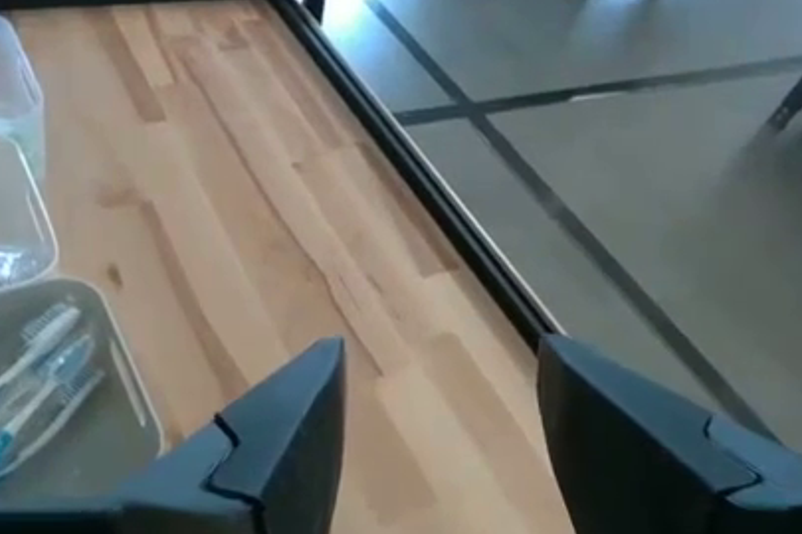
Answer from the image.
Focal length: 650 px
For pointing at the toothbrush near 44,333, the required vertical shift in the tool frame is down.
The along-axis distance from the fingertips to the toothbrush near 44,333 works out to 22.1 centimeters.
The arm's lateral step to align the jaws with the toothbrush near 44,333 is 20.4 centimeters to the left.
